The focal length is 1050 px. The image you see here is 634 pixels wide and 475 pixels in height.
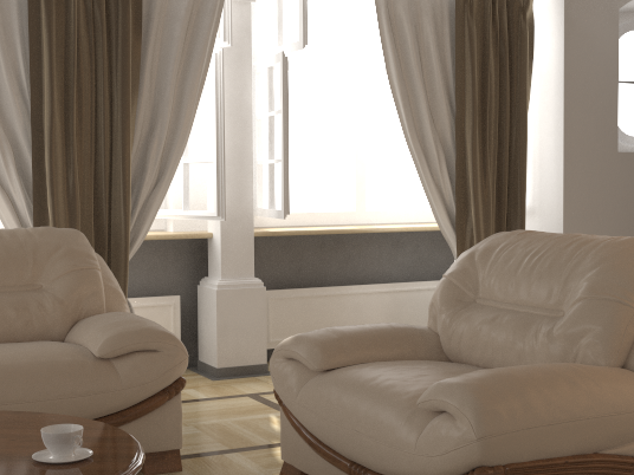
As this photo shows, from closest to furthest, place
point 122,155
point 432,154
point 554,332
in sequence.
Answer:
point 554,332 < point 122,155 < point 432,154

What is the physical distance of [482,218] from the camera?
597 centimetres

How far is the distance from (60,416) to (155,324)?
91 cm

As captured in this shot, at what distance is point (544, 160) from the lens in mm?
6317

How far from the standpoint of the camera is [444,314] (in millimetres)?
3678

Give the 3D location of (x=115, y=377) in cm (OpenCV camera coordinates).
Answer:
(-73, 51, 377)

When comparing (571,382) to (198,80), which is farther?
(198,80)

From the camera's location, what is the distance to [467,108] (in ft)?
19.5

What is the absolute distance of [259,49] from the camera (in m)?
6.32

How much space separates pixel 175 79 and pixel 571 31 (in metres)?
2.41

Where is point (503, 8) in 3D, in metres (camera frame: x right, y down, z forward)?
(1.07, -1.32, 6.07)

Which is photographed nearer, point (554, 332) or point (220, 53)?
point (554, 332)

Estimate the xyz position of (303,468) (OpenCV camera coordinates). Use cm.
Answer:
(-5, 80, 361)

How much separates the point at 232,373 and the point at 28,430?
292cm

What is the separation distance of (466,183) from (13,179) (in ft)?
8.27

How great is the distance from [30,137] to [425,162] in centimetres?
220

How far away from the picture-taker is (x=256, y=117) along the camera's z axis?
20.7 ft

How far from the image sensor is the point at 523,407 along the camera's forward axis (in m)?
2.70

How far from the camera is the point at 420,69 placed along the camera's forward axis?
5.88 meters

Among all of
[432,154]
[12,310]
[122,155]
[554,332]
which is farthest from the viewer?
[432,154]

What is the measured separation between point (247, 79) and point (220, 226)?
829 millimetres

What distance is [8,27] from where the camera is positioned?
16.1 feet

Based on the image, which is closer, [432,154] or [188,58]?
[188,58]
